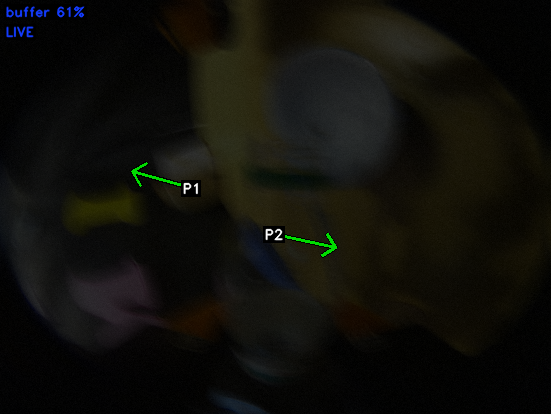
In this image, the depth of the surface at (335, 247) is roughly 0.08 m.
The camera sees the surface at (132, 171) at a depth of 0.54 m.
